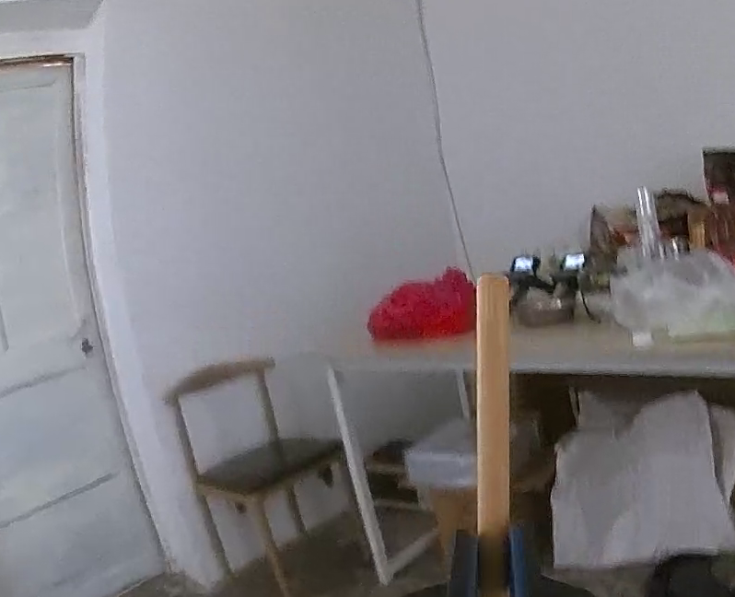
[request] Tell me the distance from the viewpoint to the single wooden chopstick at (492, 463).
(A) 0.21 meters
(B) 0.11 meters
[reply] B
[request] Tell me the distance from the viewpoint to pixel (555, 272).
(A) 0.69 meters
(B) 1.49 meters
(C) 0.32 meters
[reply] B
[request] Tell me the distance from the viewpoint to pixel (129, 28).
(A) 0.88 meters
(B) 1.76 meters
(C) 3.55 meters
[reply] B
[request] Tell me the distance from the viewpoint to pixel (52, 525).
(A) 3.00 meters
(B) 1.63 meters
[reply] B
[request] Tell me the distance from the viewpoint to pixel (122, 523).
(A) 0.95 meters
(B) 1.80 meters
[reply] B
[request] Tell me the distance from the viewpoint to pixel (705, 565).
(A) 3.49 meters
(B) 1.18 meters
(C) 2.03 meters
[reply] B
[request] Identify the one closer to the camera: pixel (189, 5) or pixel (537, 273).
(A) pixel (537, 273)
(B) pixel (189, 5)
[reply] A
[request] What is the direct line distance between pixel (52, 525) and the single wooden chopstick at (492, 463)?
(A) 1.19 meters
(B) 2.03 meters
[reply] B
